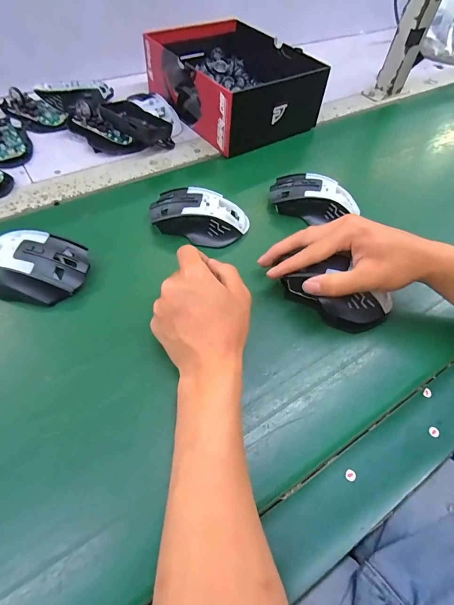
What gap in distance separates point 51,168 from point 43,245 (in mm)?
189

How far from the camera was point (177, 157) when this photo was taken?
1.645ft

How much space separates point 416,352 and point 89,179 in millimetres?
447

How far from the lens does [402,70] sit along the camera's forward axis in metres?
0.619

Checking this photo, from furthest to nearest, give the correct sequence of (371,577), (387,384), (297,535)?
1. (371,577)
2. (387,384)
3. (297,535)

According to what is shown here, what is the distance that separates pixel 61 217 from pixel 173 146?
0.199 metres

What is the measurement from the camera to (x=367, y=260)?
0.999 feet

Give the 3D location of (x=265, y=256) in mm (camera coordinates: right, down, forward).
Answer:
(40, -49, 364)

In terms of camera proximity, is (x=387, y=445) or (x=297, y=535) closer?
(x=297, y=535)

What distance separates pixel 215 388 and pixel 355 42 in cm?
95.8

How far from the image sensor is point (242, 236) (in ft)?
1.346

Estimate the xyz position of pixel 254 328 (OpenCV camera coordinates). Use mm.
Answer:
(28, 26, 342)

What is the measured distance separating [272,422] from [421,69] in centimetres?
88.5

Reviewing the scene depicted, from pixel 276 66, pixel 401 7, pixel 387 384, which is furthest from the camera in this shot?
pixel 401 7

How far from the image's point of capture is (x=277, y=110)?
1.647 feet

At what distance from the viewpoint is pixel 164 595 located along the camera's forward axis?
18.9 centimetres

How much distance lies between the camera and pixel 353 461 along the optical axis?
276mm

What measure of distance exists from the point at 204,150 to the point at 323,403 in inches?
15.75

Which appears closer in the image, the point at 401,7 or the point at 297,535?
the point at 297,535

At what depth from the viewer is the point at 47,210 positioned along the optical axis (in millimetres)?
416

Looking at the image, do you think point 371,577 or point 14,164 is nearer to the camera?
point 371,577

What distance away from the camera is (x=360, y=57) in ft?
2.564

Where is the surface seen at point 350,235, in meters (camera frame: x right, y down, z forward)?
(0.111, -0.060, 0.308)
